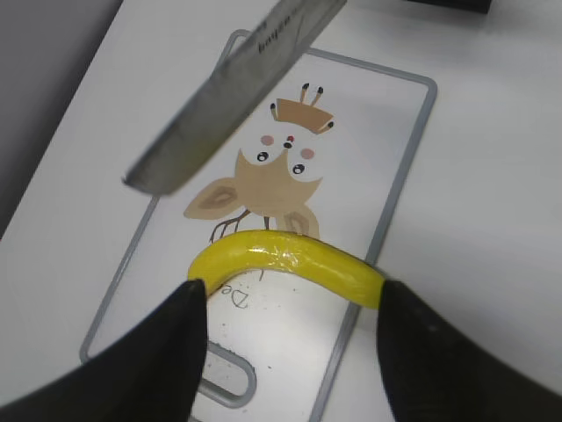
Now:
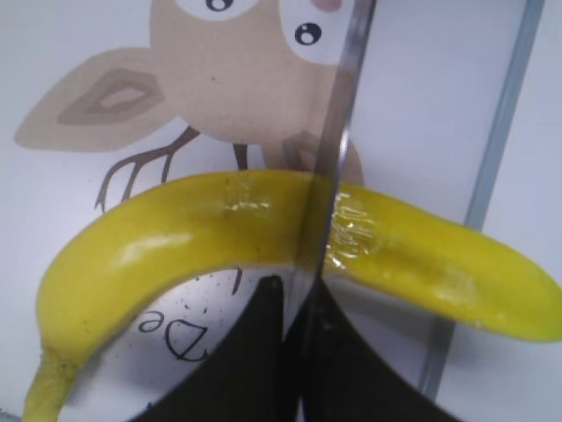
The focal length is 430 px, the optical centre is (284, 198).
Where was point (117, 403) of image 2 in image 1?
[210, 323]
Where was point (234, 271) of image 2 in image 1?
[260, 271]
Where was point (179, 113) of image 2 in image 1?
[243, 204]
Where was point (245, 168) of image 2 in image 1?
[268, 227]
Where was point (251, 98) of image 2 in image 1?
[272, 197]
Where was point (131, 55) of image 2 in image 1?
[227, 181]
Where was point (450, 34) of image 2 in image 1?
[364, 167]
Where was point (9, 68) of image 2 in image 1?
[184, 187]
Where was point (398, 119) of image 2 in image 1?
[337, 205]
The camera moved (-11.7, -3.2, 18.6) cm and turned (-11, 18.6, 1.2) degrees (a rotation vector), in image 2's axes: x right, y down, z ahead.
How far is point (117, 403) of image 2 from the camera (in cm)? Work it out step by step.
Match in image 1: (210, 323)
Lens distortion: small
With the camera's turn undone = (210, 323) rotated by (11, -18.6, -1.2) degrees = (60, 249)
Disparity in y = 249 − 403 = -154 px
Pixels from centre = 249 − 198 = 51 px
Depth = (focal length × move down − pixels from centre × move ahead) / disparity = (430 × (-3.2) − 51 × 18.6) / (-154) = (-1376 − 948.6) / (-154) = -2324.6 / (-154) = 15.1 cm
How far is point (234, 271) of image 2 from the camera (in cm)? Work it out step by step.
Match in image 1: (260, 271)
Lens distortion: small
With the camera's turn undone = (260, 271) rotated by (11, -18.6, -1.2) degrees = (114, 191)
Disparity in x = 114 − 234 = -120 px
Pixels from centre = 114 − 284 = -170 px
Depth = (focal length × move right − pixels from centre × move ahead) / disparity = (430 × (-11.7) − (-170) × 18.6) / (-120) = (-5031 − (-3162)) / (-120) = -1869 / (-120) = 15.6 cm
